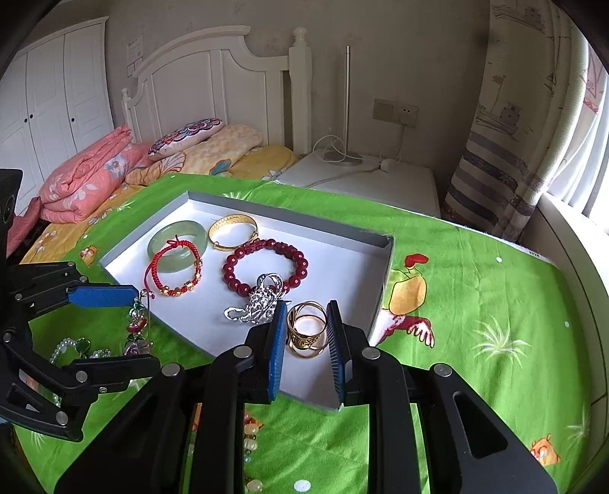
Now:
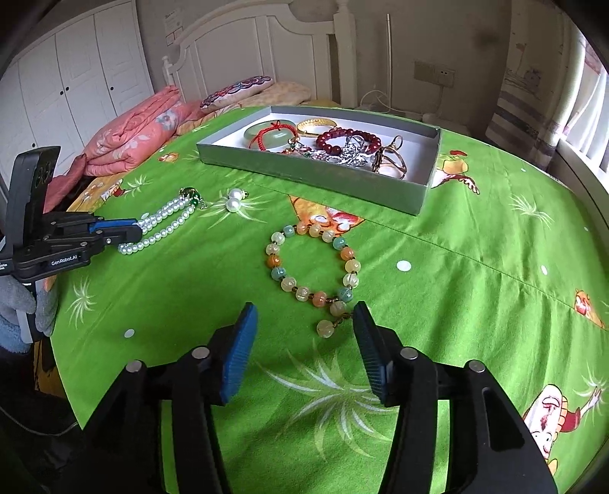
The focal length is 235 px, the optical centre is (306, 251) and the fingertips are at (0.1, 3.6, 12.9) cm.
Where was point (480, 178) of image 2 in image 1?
[440, 310]
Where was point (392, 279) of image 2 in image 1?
out of view
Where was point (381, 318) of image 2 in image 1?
out of view
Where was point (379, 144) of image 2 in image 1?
[305, 270]
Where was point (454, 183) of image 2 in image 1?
[399, 338]
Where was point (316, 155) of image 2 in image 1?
[219, 296]
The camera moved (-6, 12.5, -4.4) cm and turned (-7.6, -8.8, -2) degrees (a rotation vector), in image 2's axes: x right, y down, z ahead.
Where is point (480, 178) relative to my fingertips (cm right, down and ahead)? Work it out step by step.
Match in image 1: (440, 310)
Lens distortion: too large to triangulate
Depth by eye ≈ 21.7 cm
Right of the camera ≈ 21.2 cm
Down from the camera ≈ -8.9 cm
Offset = (right, down, depth) - fingertips = (21.2, -8.9, 21.7) - (0.1, 3.6, 12.9) = (21.1, -12.5, 8.8) cm
If I closed now, would that point be between the fingertips? no
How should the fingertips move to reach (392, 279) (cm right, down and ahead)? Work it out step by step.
Match in image 1: out of view, so can't triangulate
Depth by eye ≈ 14.7 cm
Right of the camera ≈ 5.7 cm
Down from the camera ≈ 1.8 cm
Offset = (right, down, depth) - fingertips = (5.7, 1.8, 14.7) - (0.1, 3.6, 12.9) = (5.6, -1.8, 1.8) cm
If I closed now, would that point be between the fingertips? no
